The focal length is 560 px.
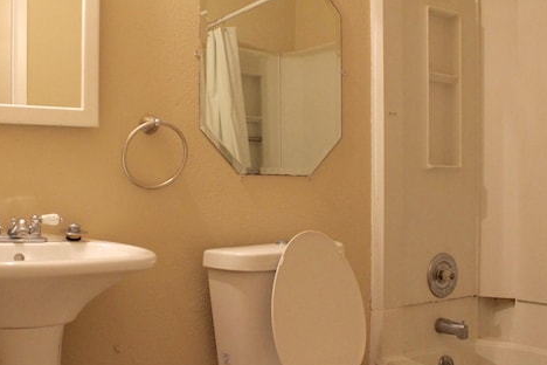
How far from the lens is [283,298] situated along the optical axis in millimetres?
1548

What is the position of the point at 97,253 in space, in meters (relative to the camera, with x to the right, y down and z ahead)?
(-0.43, 0.17, 1.33)

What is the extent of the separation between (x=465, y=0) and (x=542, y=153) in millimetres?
698

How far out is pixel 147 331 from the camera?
160 centimetres

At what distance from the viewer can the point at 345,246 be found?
6.62ft

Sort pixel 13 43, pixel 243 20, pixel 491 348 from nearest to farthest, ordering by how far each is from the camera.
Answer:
1. pixel 13 43
2. pixel 243 20
3. pixel 491 348

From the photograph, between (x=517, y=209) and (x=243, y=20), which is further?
(x=517, y=209)

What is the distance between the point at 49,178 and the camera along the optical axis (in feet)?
4.83

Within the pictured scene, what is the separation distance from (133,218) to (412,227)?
1.08 metres

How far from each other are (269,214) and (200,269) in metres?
0.31

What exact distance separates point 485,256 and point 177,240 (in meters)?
1.35

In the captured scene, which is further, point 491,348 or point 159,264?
point 491,348

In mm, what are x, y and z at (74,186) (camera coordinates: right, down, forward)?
(-542, 11, 1502)

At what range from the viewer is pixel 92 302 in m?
1.52

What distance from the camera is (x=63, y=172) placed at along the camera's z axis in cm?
149

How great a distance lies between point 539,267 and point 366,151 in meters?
0.84

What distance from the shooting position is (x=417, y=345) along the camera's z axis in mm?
2099

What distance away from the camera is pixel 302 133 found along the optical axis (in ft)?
6.37

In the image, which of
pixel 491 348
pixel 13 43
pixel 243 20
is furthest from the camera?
pixel 491 348

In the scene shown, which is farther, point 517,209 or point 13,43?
point 517,209

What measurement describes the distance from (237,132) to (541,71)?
1.29 metres

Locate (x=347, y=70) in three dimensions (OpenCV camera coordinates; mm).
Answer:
(269, -404, 2049)

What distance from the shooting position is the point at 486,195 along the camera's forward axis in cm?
234
